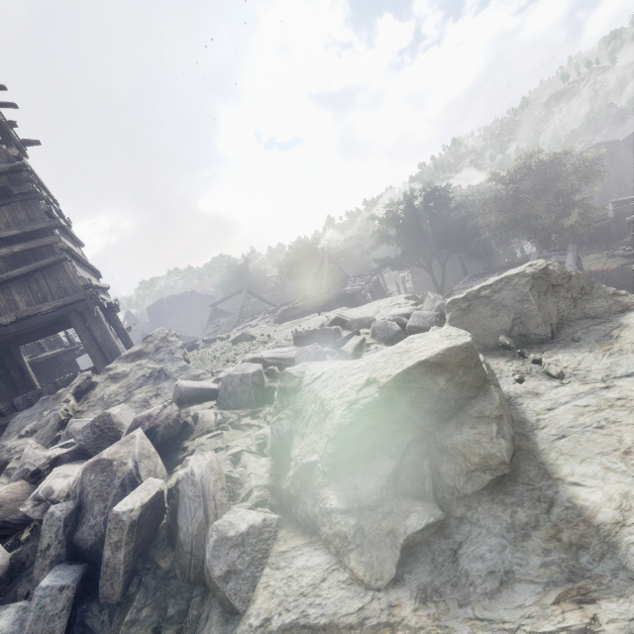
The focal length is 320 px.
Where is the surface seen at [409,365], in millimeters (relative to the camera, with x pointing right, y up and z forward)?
(524, -272, 1795)

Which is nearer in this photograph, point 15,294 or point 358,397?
point 358,397

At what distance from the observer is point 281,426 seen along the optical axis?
2.42 meters

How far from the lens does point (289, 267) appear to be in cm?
4159

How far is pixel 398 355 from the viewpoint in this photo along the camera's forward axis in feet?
6.51

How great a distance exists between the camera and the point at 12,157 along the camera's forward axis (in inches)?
303

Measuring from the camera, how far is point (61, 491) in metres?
2.18

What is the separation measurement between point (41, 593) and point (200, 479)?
0.83 metres

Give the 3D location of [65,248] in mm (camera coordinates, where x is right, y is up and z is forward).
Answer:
(-6229, 1708, 7863)

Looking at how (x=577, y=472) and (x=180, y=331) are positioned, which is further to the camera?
(x=180, y=331)

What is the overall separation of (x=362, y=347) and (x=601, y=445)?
2734mm

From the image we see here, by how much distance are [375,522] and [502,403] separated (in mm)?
960

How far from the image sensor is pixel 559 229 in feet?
81.8

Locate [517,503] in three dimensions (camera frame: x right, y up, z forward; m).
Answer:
(0.89, -0.83, 1.41)

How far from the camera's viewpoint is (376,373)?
190 centimetres

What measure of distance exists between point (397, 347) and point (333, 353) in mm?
2034

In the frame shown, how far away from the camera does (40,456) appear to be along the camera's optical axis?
9.17 feet

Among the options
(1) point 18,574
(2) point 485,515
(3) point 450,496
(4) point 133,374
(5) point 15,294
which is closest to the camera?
(2) point 485,515

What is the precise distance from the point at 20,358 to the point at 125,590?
11.8m

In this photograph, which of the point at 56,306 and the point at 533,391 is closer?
the point at 533,391

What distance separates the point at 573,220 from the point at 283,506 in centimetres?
2959

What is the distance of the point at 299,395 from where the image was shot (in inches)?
102

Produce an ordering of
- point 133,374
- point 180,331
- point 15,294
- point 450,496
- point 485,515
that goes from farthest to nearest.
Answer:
point 180,331, point 15,294, point 133,374, point 450,496, point 485,515
